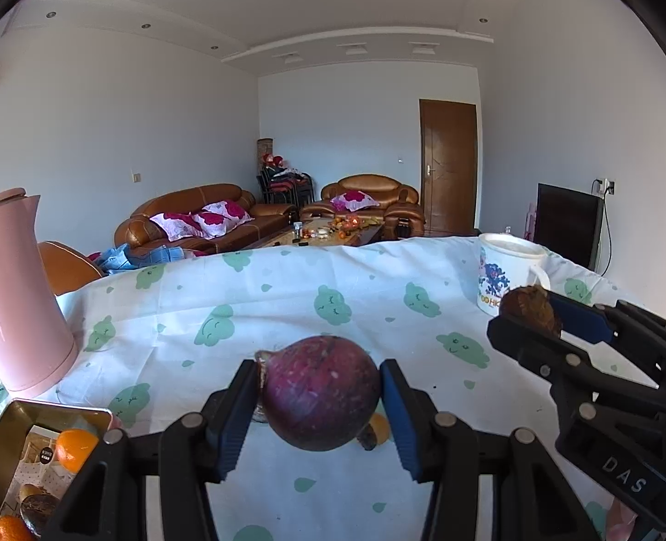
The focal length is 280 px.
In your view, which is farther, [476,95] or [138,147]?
[476,95]

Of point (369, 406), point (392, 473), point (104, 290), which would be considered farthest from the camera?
point (104, 290)

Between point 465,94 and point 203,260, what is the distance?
4.56 metres

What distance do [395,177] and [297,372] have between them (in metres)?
4.28

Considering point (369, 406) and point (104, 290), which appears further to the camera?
point (104, 290)

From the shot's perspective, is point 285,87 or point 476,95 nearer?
point 476,95

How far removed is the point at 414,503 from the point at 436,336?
19.2cm

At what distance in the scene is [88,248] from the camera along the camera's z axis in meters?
1.75

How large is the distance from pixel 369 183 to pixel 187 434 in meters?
3.90

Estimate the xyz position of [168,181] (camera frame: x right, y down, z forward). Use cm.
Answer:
(-179.5, -102.5, 261.6)

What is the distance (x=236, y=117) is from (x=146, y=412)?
14.475 feet

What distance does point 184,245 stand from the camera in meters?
1.86

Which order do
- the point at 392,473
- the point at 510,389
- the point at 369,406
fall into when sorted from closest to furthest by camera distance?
1. the point at 369,406
2. the point at 392,473
3. the point at 510,389

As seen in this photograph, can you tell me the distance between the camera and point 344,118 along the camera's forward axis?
12.763ft

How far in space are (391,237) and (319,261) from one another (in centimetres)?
284.0

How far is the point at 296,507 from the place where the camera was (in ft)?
0.39

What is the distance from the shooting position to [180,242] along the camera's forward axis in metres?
1.93

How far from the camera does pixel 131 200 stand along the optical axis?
2.17 m

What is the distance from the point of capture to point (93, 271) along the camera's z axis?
0.87m

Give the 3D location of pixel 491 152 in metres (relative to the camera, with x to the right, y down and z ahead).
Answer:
(2.214, -1.682, 3.225)

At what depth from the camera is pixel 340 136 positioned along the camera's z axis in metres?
4.00

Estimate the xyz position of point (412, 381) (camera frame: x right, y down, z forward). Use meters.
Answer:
(0.070, 0.096, 0.225)

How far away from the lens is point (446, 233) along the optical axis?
13.408ft
